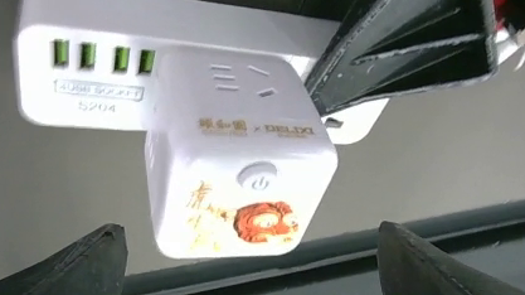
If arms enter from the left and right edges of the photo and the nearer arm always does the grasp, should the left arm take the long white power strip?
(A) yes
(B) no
A
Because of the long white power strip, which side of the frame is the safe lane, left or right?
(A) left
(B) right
B
